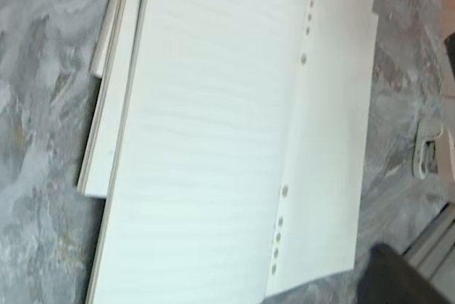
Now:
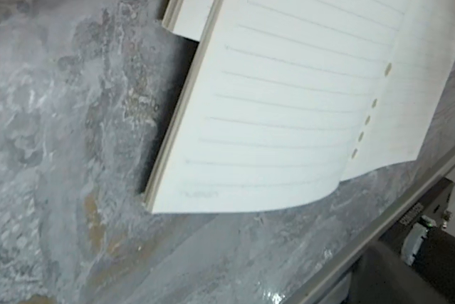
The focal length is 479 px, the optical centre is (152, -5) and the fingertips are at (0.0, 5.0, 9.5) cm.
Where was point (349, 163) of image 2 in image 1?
[271, 277]
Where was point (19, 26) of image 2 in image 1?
out of view
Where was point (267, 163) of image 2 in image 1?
[184, 284]
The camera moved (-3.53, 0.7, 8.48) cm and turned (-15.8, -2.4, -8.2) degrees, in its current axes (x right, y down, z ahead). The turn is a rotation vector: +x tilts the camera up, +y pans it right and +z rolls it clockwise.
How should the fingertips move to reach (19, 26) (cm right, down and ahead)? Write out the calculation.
In image 1: out of view, so can't triangulate
Depth by eye ≈ 12.1 cm
Right of the camera = (x - centre x) × depth / focal length = (19 - 152) × 12.1 / 479 = -3.4 cm
Down from the camera = (y - centre y) × depth / focal length = (26 - (-5)) × 12.1 / 479 = 0.8 cm
Offset = (right, down, depth) - fingertips = (-3.4, 0.8, 12.1) - (0.0, 5.0, 9.5) = (-3.4, -4.2, 2.6) cm
If I closed now, would that point be between the fingertips? no
